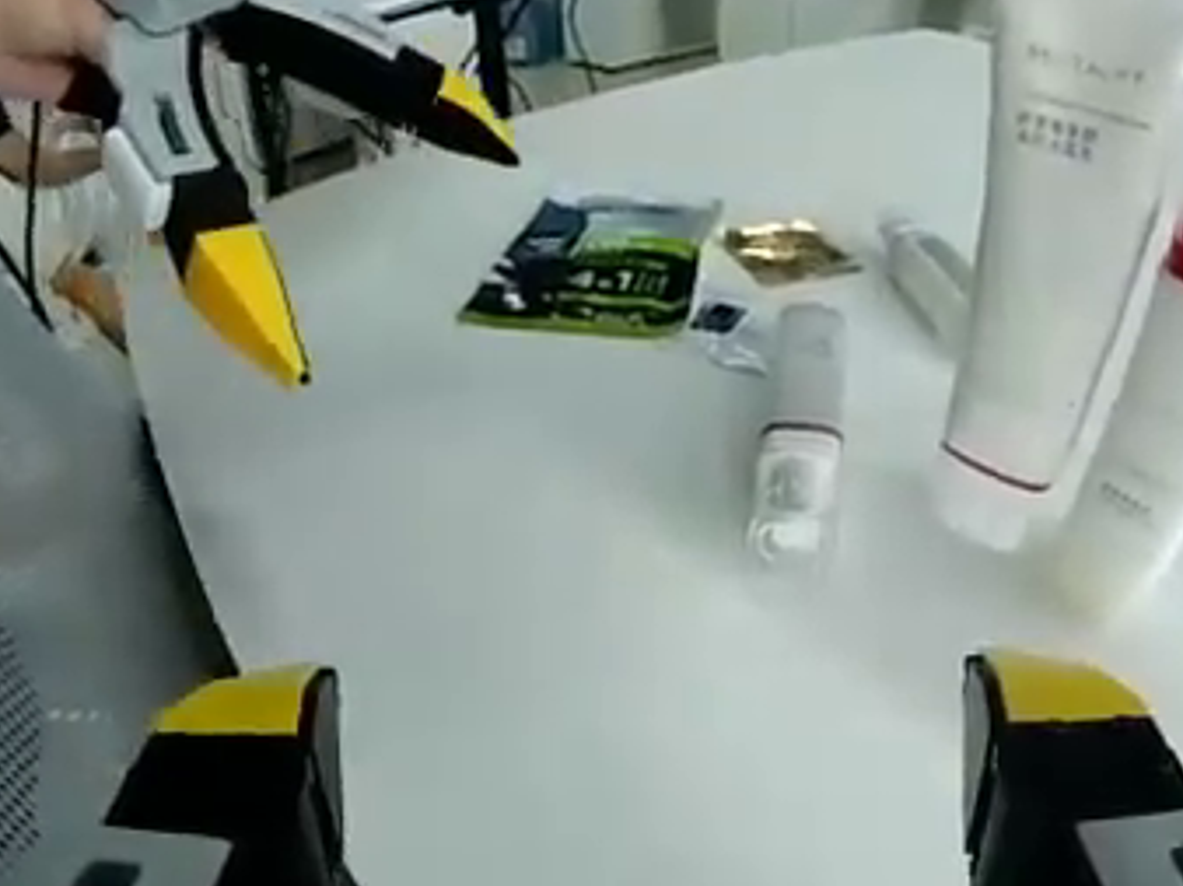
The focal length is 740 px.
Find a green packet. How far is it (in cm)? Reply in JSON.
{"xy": [596, 264], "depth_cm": 40.8}
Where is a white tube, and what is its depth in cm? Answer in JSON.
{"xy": [1100, 43], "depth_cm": 15.0}
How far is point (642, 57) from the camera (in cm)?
368.1
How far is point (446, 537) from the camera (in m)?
0.252
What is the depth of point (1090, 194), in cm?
16.6
